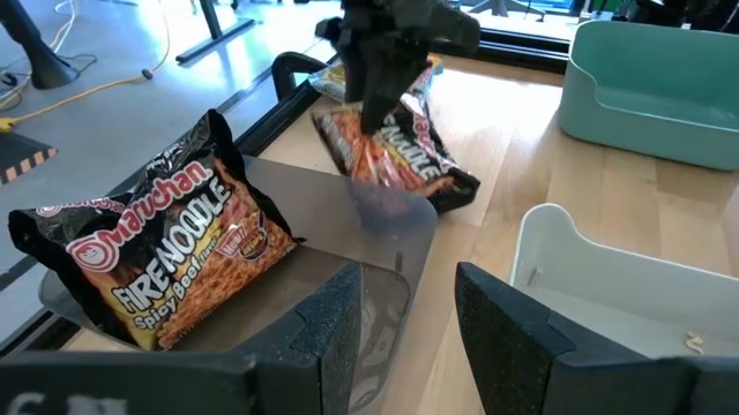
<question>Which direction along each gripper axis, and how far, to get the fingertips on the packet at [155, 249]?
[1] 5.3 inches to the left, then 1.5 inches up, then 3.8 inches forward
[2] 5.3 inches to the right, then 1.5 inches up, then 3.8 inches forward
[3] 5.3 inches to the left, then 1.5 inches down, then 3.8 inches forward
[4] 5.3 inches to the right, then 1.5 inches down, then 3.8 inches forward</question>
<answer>3</answer>
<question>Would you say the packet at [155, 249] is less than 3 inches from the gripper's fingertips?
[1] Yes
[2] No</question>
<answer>2</answer>
